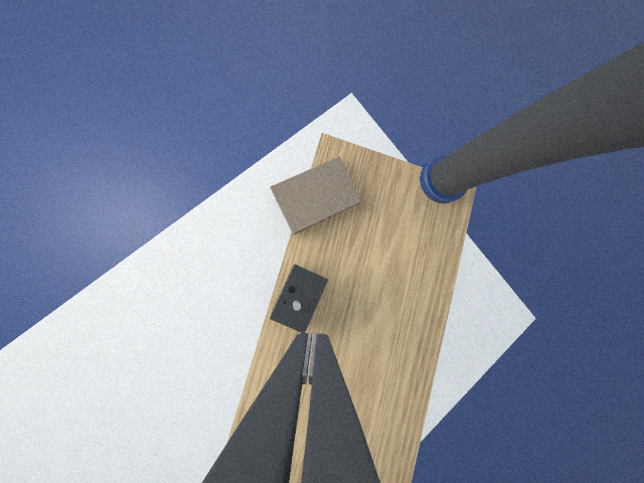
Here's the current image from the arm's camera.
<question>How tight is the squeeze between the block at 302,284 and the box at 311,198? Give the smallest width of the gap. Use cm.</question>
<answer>5.0 centimeters</answer>
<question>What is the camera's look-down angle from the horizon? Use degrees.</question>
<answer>81°</answer>
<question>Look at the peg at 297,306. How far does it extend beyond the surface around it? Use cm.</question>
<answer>2.3 centimeters</answer>
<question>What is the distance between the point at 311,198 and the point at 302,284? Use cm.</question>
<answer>15.0 centimeters</answer>
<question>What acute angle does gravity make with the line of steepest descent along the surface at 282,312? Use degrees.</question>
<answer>90°</answer>
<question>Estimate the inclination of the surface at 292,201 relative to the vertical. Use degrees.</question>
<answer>90°</answer>
